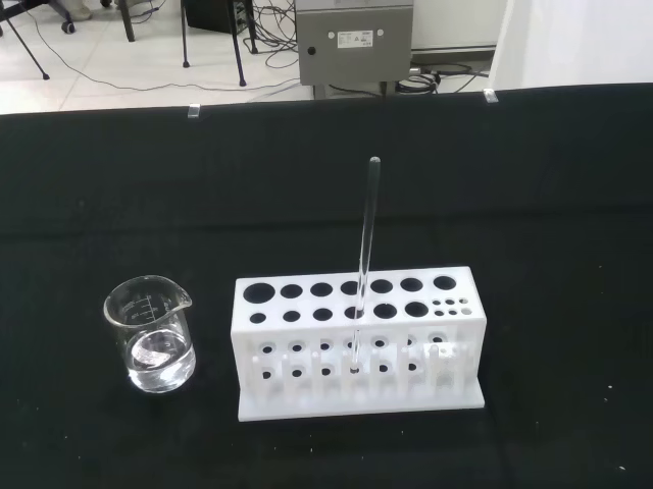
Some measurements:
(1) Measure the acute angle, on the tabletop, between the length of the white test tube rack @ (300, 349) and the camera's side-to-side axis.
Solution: around 3 degrees
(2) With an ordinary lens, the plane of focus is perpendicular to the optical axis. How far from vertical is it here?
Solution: around 40 degrees
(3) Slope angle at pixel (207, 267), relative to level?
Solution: around 0 degrees
